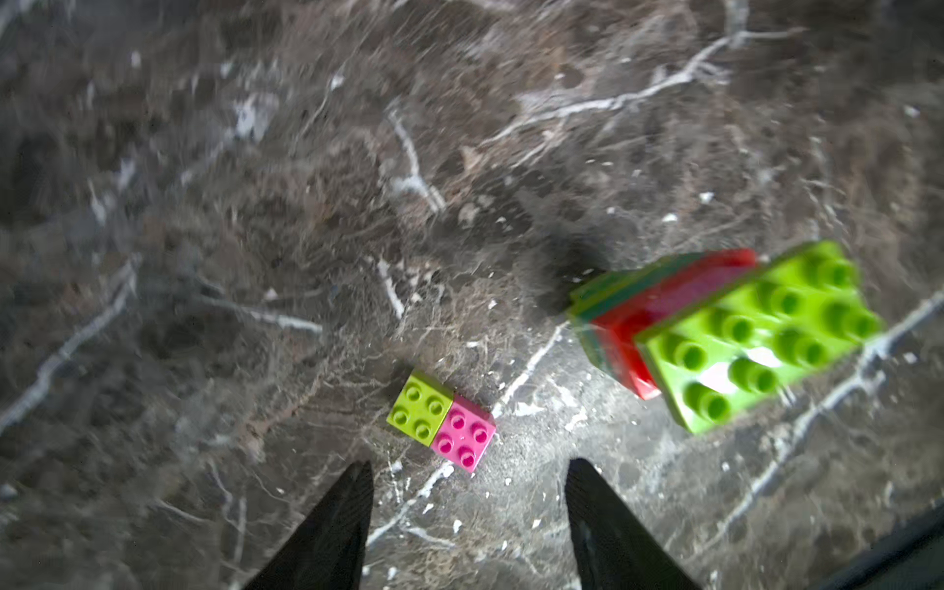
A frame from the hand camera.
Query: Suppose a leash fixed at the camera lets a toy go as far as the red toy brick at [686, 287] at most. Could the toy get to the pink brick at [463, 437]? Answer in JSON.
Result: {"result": "no"}
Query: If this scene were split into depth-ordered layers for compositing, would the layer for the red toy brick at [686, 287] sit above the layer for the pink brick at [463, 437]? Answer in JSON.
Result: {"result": "yes"}
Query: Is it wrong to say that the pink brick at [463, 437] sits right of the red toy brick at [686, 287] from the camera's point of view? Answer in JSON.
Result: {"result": "yes"}
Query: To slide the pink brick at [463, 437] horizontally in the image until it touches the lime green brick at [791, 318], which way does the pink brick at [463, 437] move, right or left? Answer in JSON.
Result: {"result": "right"}
